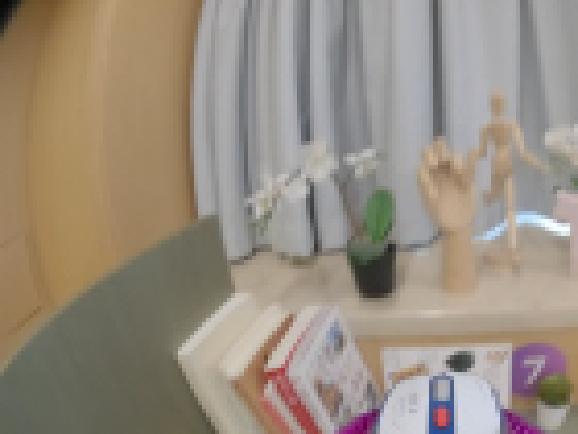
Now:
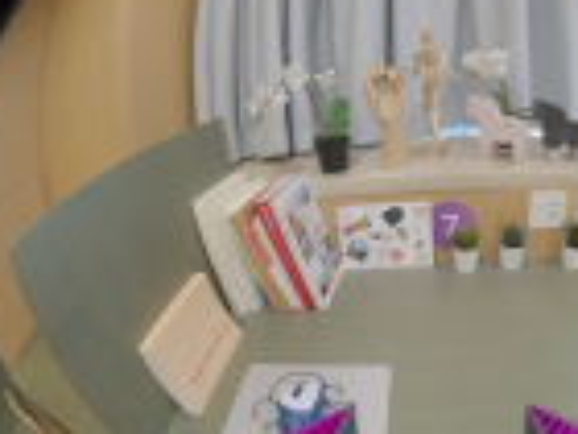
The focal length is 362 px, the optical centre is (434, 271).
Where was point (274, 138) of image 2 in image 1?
[293, 234]
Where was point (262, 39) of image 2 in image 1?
[274, 99]
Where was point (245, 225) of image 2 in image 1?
[255, 391]
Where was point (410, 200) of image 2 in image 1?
[484, 343]
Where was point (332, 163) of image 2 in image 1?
[374, 287]
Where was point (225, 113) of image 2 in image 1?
[231, 194]
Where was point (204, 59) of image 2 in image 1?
[204, 121]
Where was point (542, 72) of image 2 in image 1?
out of view
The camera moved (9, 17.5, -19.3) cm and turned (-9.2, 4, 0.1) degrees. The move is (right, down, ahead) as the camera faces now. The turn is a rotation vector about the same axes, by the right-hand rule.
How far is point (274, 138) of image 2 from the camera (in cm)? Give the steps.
Same point in image 1: (293, 234)
Lens distortion: too large to triangulate
Estimated depth ≈ 87.6 cm
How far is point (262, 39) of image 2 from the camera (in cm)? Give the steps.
Same point in image 1: (274, 99)
Lens distortion: too large to triangulate
Estimated depth ≈ 77.0 cm
